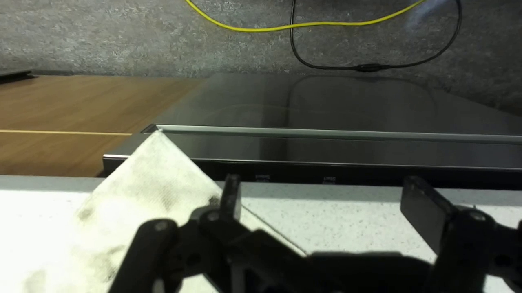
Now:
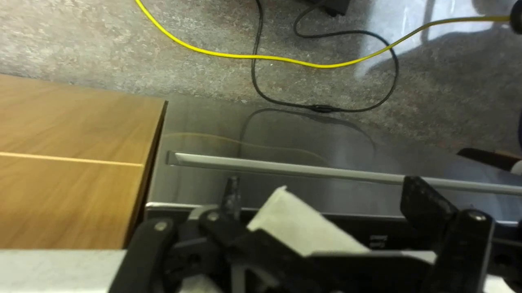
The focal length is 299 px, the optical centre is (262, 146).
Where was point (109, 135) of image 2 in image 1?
[137, 115]
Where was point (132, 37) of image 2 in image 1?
[184, 28]
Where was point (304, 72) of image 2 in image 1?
[346, 33]
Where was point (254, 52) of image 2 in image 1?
[291, 21]
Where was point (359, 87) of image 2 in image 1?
[411, 38]
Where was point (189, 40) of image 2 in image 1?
[230, 21]
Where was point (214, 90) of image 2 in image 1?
[257, 64]
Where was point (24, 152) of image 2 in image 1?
[76, 130]
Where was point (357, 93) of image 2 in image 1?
[410, 46]
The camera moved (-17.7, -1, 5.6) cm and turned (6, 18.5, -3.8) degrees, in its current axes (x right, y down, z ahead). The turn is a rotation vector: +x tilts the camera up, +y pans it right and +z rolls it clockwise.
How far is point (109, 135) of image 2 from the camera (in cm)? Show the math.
In image 1: (137, 115)
Lens distortion: small
With the camera's turn undone = (137, 115) rotated by (-6, -18.5, 3.8) degrees = (4, 130)
Shift in x = 4 - 109 = -105 px
Pixels from centre = 4 - 262 = -258 px
Depth = (focal length × move right - pixels from centre × move ahead) / shift = (299 × (-17.7) - (-258) × 5.6) / (-105) = (-5292.3 - (-1444.8)) / (-105) = -3847.5 / (-105) = 36.6 cm
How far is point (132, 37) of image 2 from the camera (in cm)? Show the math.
In image 1: (184, 28)
Lens distortion: small
With the camera's turn undone = (184, 28) rotated by (-6, -18.5, 3.8) degrees = (81, 40)
Shift in x = 81 - 132 = -51 px
Pixels from centre = 81 - 262 = -181 px
Depth = (focal length × move right - pixels from centre × move ahead) / shift = (299 × (-17.7) - (-181) × 5.6) / (-51) = (-5292.3 - (-1013.6)) / (-51) = -4278.7 / (-51) = 83.9 cm
